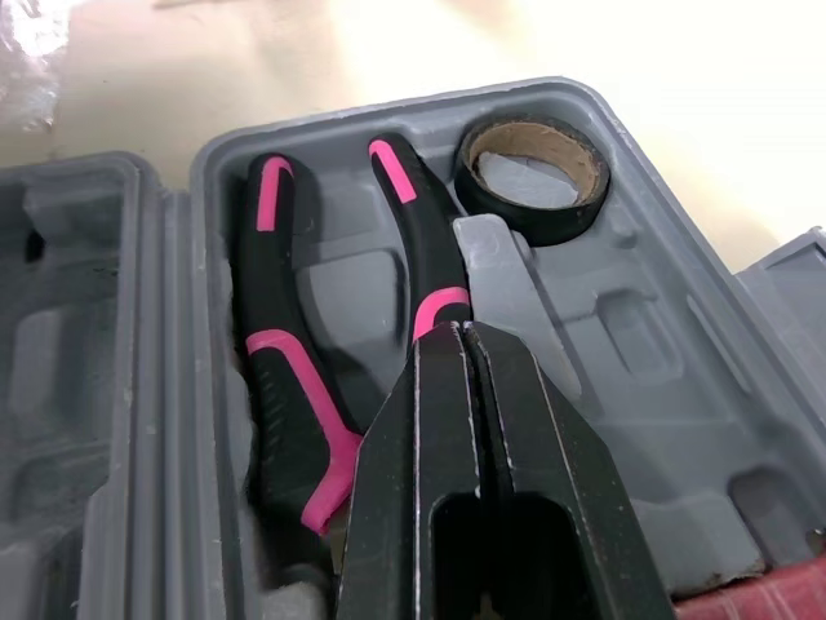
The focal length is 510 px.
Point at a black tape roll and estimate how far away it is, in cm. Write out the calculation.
Position in the image: (536, 177)
Endpoints: (464, 140), (599, 210)
Span in pixels = √((599 − 464)² + (210 − 140)²) = 152 px
True span ≈ 4.0 cm
Distance = focal length × true span ÷ span in pixels = 510 × 4.0 ÷ 152 = 13.4 cm
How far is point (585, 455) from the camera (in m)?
0.06
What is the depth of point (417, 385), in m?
0.07
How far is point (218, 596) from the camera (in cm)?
7.3
